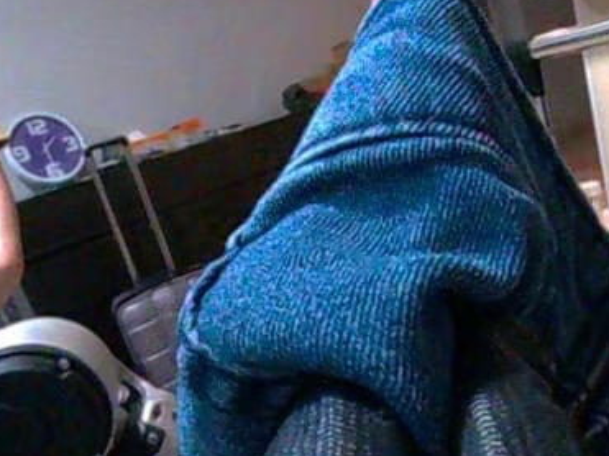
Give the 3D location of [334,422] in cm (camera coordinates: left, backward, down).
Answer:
(-0.3, -6.3, 1.9)

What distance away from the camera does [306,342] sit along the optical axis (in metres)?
0.07

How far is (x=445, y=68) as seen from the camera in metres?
0.10

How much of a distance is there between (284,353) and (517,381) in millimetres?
25

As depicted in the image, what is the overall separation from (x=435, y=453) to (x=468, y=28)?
7.5 cm

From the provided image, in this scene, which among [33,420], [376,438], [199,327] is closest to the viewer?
[376,438]

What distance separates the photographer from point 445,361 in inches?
2.73

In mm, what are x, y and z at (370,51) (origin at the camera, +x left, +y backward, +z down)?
(-11, -110, -29)

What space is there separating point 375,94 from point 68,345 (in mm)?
212

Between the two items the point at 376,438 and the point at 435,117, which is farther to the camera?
the point at 435,117

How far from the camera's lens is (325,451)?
2.37 inches

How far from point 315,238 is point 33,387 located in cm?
21.5

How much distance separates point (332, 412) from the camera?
65 millimetres

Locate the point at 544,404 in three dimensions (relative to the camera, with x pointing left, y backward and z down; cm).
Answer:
(-2.4, -6.5, 1.8)

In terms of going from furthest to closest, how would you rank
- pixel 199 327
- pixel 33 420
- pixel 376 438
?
1. pixel 33 420
2. pixel 199 327
3. pixel 376 438

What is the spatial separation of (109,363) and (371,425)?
0.24m

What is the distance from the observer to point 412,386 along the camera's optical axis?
6.5cm

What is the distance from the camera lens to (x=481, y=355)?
7.3 centimetres

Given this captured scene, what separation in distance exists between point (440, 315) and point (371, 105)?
0.04 meters

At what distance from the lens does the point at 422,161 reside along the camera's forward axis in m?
0.09

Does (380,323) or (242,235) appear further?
(242,235)

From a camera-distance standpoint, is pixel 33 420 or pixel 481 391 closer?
pixel 481 391

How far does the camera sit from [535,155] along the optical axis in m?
0.12
